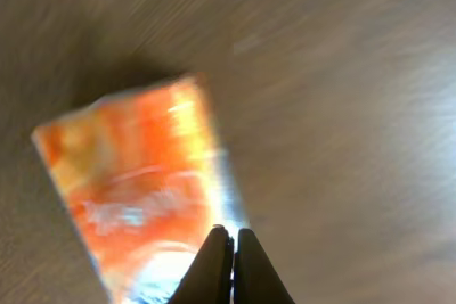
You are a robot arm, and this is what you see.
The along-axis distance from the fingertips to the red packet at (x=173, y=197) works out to 3.5 cm.
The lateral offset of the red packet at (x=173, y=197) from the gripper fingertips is 2.0 cm to the left.
